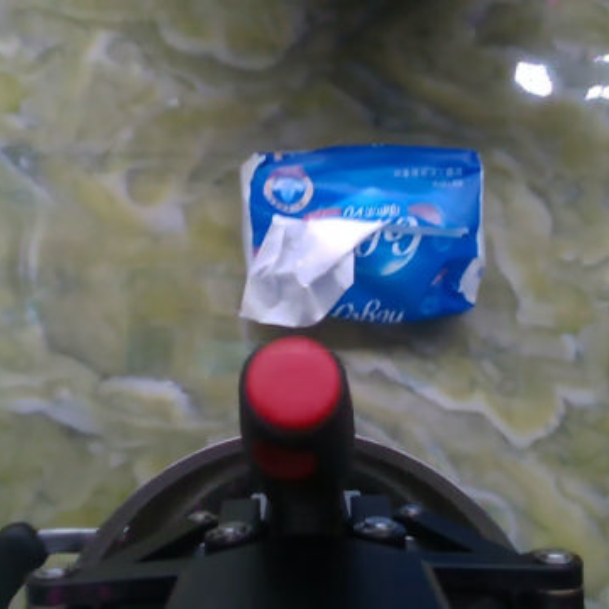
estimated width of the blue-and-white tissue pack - 141 mm
